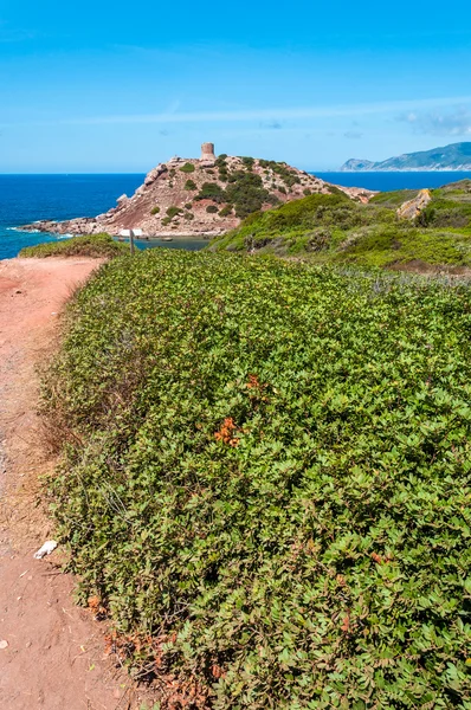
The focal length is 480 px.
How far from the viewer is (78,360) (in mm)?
7109

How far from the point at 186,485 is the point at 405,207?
27.4m

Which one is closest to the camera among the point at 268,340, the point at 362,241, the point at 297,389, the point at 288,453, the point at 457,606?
the point at 457,606

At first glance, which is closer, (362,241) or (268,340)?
(268,340)

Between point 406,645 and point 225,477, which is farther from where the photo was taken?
point 225,477

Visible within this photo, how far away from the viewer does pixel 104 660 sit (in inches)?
157

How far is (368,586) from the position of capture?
111 inches

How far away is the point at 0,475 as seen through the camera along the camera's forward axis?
6.36 metres

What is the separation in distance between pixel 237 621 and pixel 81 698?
158cm

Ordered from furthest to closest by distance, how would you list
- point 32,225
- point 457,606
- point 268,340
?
point 32,225 > point 268,340 > point 457,606

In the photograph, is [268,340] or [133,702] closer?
[133,702]

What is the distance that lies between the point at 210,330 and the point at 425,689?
4.52 metres

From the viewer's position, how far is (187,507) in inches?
152

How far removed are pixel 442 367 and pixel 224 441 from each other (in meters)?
2.20

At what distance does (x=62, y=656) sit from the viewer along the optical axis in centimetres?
406

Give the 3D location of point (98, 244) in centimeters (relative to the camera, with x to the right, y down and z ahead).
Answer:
(-693, -561, 2452)

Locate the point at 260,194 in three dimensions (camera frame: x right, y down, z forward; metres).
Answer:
(3.86, -24.34, 73.44)

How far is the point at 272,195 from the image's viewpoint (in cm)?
7369

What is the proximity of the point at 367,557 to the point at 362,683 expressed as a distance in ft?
2.15

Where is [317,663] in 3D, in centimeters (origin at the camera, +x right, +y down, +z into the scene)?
(46, 174, 273)

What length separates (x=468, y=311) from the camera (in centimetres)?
695

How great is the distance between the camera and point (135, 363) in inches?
244

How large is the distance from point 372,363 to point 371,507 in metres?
1.93
